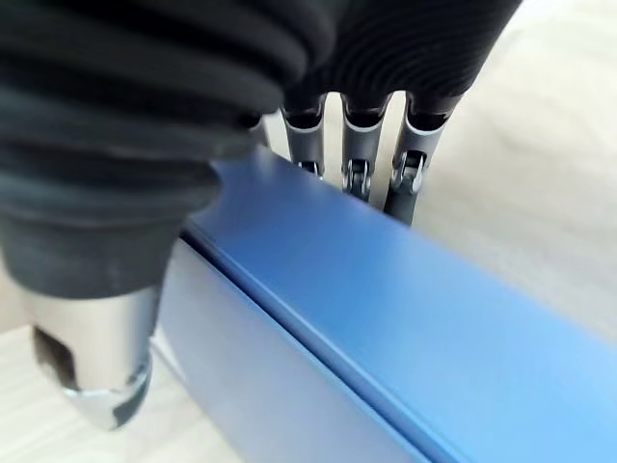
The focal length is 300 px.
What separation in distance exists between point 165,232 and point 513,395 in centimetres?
7.8

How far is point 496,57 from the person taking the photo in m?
0.141

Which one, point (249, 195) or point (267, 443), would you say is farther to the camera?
point (267, 443)

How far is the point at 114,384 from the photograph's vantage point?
73 millimetres

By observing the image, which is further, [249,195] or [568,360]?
[249,195]

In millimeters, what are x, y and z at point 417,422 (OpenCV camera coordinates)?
(24, 35, 60)

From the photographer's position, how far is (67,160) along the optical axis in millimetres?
44

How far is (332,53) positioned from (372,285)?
5.6cm

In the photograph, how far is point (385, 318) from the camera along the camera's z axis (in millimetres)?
76

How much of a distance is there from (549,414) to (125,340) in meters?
0.089

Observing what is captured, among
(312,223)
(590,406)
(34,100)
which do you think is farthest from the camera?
(312,223)

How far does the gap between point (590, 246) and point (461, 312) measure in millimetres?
108

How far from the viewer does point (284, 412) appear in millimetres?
103

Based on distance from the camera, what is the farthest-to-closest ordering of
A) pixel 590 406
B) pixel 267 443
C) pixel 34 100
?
1. pixel 267 443
2. pixel 590 406
3. pixel 34 100

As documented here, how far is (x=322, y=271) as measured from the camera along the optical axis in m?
0.083

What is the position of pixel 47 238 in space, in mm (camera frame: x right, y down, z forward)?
(-41, -1, 50)

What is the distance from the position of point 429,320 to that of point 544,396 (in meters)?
0.026

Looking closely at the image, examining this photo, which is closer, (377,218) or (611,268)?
(377,218)

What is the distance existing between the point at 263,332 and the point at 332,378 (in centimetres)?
2.1

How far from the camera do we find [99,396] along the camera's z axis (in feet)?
0.239

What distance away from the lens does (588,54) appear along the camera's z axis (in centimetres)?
12.1

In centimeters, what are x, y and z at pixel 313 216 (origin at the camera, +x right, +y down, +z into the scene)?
(0.6, -1.0, 9.9)

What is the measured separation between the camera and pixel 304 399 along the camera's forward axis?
0.087 m
